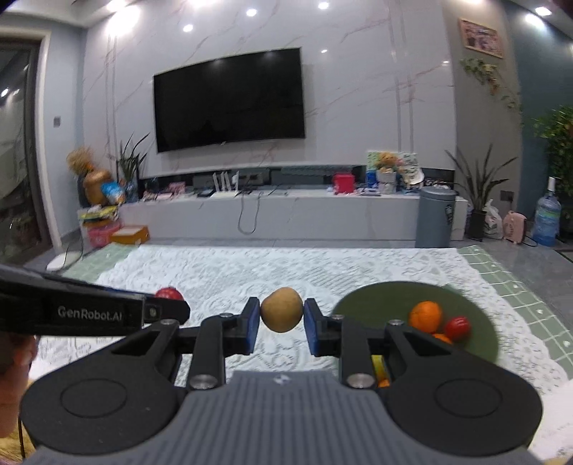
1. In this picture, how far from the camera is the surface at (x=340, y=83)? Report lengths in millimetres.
It's about 1684 mm away.
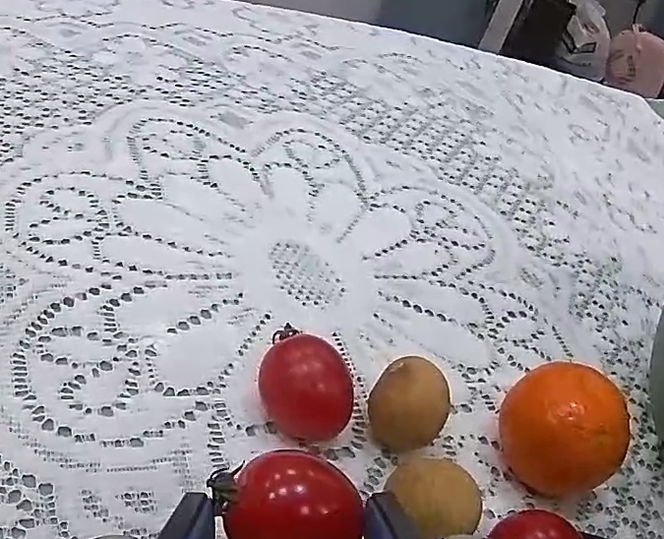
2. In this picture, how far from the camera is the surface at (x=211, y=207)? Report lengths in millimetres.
It's about 286 mm away.
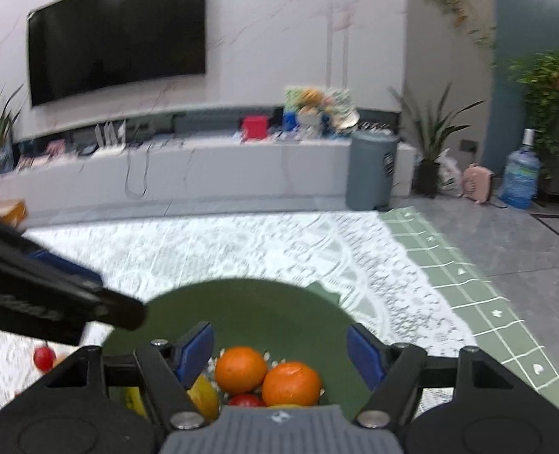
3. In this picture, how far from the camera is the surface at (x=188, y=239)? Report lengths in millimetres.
It's about 503 mm away.
